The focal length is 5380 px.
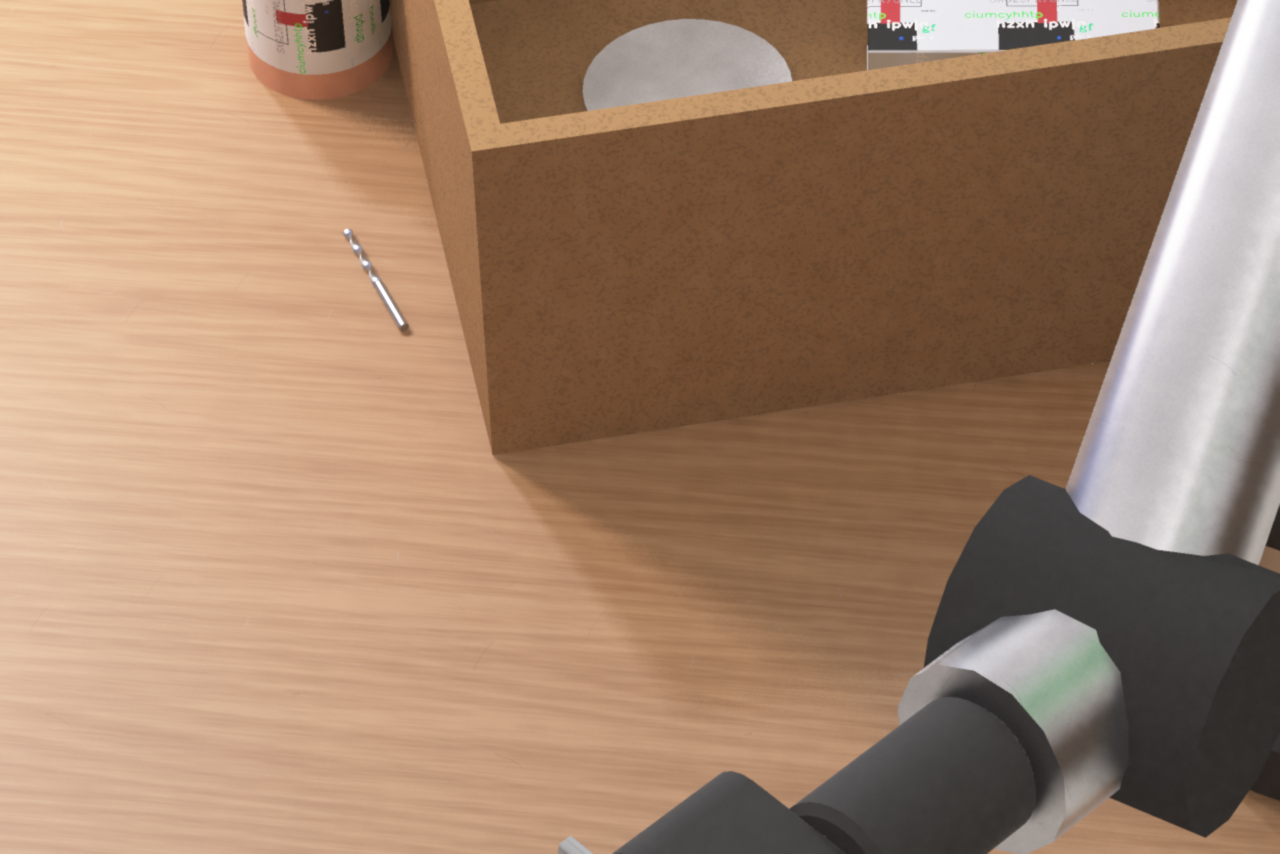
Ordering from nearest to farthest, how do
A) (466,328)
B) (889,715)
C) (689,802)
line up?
1. (689,802)
2. (889,715)
3. (466,328)

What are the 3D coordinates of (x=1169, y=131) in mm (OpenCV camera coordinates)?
(216, -120, 2192)

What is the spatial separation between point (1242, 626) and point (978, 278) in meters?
0.569

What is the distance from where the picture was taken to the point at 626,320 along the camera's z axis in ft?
7.248

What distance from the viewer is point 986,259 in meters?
2.223

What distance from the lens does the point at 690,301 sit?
2208 mm

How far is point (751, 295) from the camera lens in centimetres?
221.2

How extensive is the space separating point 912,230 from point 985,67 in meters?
0.084

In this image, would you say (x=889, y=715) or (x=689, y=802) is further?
(x=889, y=715)

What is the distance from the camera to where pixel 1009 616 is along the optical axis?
1697mm

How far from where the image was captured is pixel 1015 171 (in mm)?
2192

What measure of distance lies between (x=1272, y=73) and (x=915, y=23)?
0.602 meters

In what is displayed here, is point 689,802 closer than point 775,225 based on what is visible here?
Yes

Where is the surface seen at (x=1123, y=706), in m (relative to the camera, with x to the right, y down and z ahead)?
(0.151, 0.087, 1.682)

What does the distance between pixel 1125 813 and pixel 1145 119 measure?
289 millimetres

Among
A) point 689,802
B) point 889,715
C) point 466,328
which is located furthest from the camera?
point 466,328

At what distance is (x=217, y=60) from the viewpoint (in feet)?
7.988

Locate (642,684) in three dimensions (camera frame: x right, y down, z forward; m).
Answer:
(0.001, 0.103, 2.155)

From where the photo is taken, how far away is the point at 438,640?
217.5cm

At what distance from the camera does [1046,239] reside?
2.222 meters

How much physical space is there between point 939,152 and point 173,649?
0.369m

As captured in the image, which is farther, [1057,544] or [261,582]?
[261,582]

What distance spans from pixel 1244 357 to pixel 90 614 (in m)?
0.637
